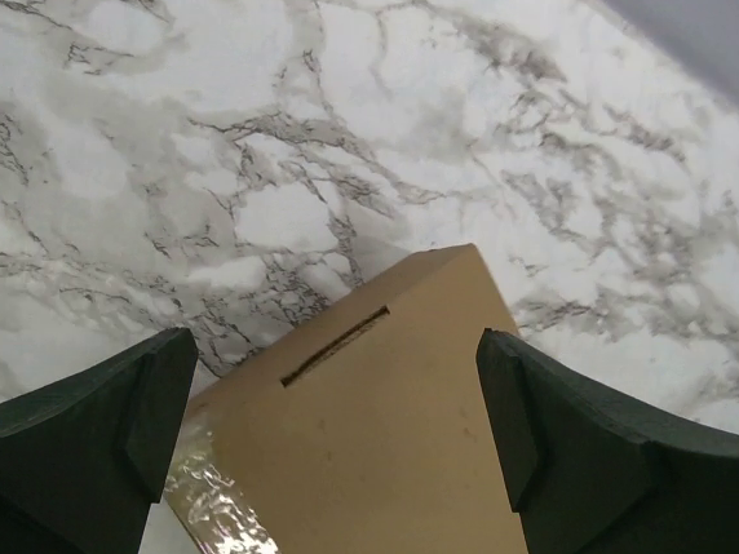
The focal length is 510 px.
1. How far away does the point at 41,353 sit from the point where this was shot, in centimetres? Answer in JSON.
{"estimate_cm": 22.9}
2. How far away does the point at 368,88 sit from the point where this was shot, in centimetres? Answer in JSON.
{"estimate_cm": 30.9}
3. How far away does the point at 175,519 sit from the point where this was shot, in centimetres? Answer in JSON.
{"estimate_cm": 24.8}
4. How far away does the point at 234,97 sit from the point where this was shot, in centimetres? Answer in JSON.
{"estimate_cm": 27.4}
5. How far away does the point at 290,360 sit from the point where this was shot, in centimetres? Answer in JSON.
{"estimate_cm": 23.1}
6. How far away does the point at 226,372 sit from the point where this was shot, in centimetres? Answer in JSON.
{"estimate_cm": 26.4}
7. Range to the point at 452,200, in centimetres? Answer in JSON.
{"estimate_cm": 33.1}
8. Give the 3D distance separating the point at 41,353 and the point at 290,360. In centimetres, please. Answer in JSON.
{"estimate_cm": 11.5}
